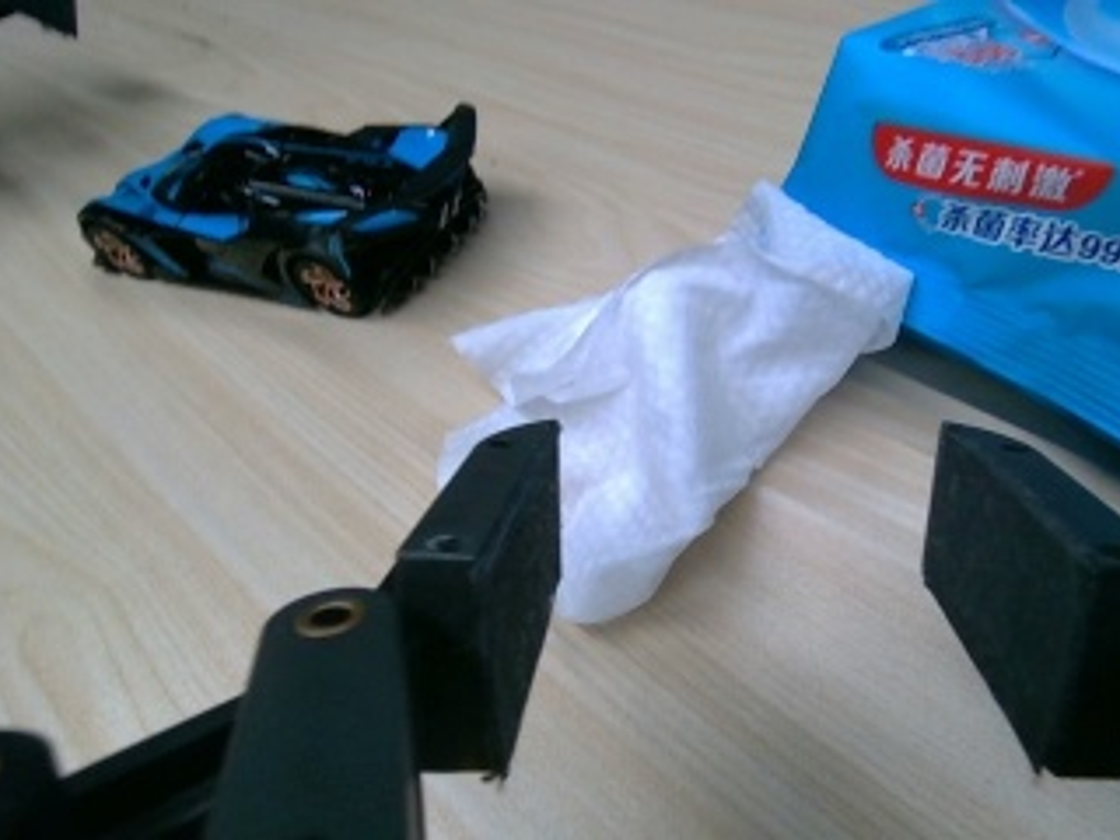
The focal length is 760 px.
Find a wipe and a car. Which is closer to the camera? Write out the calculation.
Wipe: pixel (684, 393), depth ≈ 14.3 cm
Car: pixel (292, 183), depth ≈ 23.1 cm
Depths: 14.3 < 23.1
Closer to the camera: wipe
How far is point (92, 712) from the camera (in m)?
0.15
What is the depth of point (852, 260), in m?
0.16
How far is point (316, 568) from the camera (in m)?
0.17
